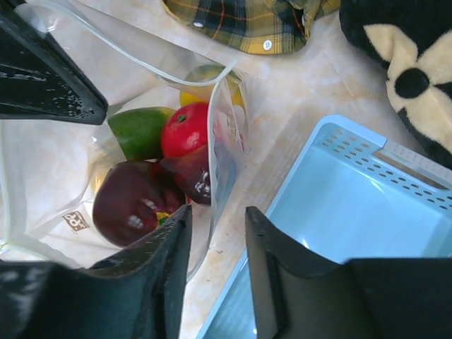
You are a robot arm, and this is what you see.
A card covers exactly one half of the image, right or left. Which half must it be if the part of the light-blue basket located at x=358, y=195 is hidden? Right
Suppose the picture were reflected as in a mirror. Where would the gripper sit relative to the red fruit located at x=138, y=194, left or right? Left
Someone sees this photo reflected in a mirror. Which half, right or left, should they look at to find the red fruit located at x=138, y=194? Right
